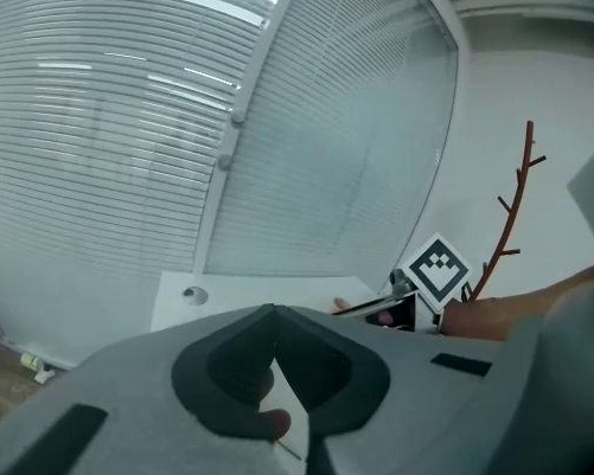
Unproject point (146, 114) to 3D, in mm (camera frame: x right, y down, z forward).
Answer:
(-322, -264, 251)

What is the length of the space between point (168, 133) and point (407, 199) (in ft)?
3.36

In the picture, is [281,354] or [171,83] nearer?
[281,354]

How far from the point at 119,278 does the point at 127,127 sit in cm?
41.7

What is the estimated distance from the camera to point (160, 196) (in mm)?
349

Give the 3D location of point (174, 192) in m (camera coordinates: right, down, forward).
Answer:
(-0.293, -0.105, 0.362)

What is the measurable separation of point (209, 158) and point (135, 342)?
419mm

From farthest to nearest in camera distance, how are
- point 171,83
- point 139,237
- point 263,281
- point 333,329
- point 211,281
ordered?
point 263,281
point 211,281
point 139,237
point 171,83
point 333,329

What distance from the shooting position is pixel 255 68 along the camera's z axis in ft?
0.99

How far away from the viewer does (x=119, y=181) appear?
282 millimetres

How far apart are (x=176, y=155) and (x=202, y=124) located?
9.5cm

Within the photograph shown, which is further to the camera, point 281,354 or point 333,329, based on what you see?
point 281,354

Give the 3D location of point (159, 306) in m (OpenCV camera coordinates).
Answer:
(-0.298, 0.162, 0.320)

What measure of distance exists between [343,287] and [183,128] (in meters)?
0.77

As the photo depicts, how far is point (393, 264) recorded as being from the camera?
107.5cm

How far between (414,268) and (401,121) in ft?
2.45

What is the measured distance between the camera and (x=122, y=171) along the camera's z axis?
0.910ft

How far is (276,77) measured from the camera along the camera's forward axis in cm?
35.1

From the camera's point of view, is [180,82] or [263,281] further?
[263,281]

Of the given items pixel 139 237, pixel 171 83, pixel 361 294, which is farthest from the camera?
pixel 361 294

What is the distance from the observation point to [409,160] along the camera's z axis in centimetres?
74.3

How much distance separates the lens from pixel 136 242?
0.36 meters

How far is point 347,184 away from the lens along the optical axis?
2.012 ft
